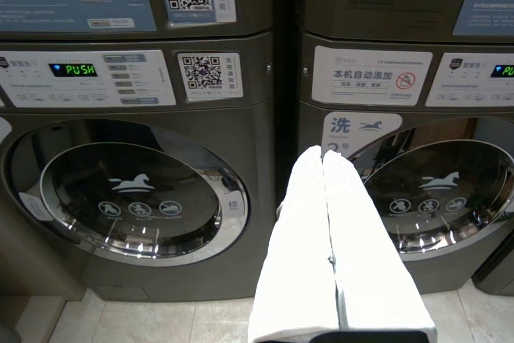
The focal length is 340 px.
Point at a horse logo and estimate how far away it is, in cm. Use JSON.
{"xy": [444, 183], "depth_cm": 81.8}
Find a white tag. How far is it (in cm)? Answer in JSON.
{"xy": [361, 76], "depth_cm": 57.7}
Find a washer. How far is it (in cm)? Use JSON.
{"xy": [453, 114], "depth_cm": 63.7}
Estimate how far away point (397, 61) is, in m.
0.56
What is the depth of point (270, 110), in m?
0.66
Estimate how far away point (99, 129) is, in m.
0.64
